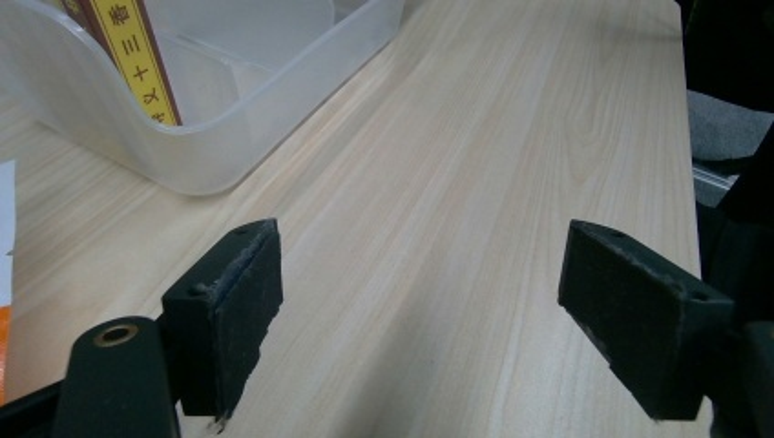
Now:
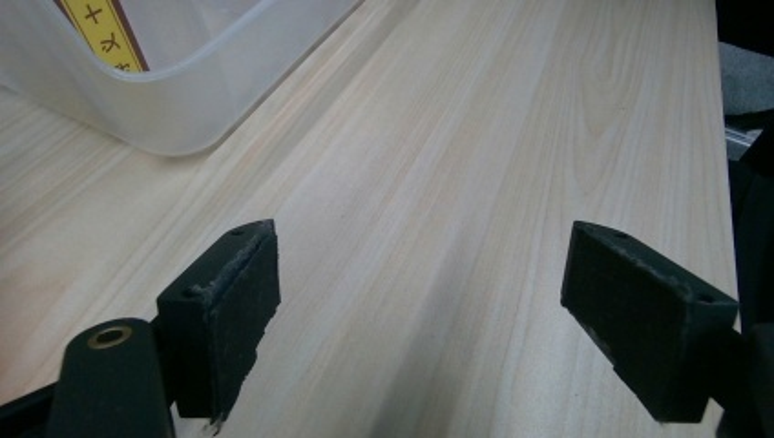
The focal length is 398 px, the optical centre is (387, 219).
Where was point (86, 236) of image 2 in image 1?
[120, 263]
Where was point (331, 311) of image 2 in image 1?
[340, 337]
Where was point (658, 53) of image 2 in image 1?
[634, 110]
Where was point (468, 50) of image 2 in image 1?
[464, 103]
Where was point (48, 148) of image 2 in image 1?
[87, 183]
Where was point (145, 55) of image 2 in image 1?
[181, 104]
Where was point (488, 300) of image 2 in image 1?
[482, 330]
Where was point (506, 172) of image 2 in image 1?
[498, 214]
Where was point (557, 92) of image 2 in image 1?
[544, 143]
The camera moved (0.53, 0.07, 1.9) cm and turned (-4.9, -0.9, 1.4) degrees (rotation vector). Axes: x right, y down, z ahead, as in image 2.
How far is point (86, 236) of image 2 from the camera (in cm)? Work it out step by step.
In image 1: (120, 263)
Lens distortion: small
Without the rotation = (120, 263) rotated by (4.9, 0.9, -1.4) degrees = (131, 235)
Disparity in x = 131 - 86 = 45 px
Pixels from centre = 131 - 387 = -256 px
Depth = (focal length × move right - pixels from centre × move ahead) / disparity = (398 × 0.53 - (-256) × 1.9) / 45 = (210.94 - (-486.4)) / 45 = 697.34 / 45 = 15.5 cm
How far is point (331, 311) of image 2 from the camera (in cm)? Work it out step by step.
In image 1: (340, 337)
Lens distortion: small
Without the rotation = (340, 337) rotated by (4.9, 0.9, -1.4) degrees = (350, 302)
Disparity in x = 350 - 331 = 19 px
Pixels from centre = 350 - 387 = -37 px
Depth = (focal length × move right - pixels from centre × move ahead) / disparity = (398 × 0.53 - (-37) × 1.9) / 19 = (210.94 - (-70.3)) / 19 = 281.24 / 19 = 14.8 cm
